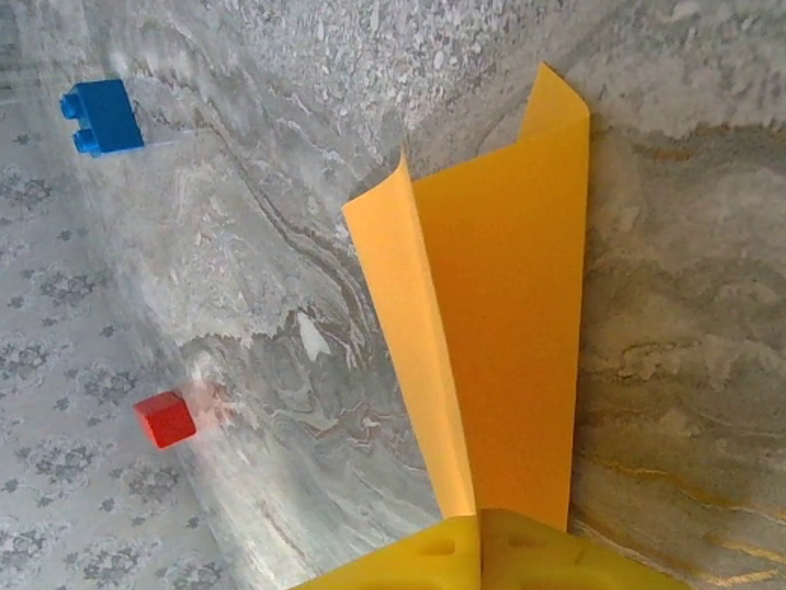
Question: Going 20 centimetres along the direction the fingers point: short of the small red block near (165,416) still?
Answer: yes

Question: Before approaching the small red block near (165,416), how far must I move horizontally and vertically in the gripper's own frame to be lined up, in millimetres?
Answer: The gripper should go 242 millimetres left and 192 millimetres down.

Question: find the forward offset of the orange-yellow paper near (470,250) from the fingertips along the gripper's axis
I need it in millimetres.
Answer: Close to 21 millimetres.

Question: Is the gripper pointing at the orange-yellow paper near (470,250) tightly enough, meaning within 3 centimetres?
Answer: no

